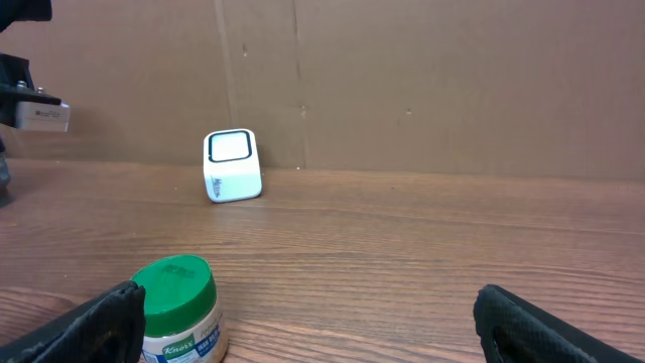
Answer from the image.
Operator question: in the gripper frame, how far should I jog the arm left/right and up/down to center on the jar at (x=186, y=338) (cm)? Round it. The gripper should go 10 cm to the left and 14 cm down.
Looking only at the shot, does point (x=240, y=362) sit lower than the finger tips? Yes.
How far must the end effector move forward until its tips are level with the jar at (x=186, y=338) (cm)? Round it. Something like 10 cm.
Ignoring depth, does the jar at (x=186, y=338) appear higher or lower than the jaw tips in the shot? The jar at (x=186, y=338) is lower in the shot.
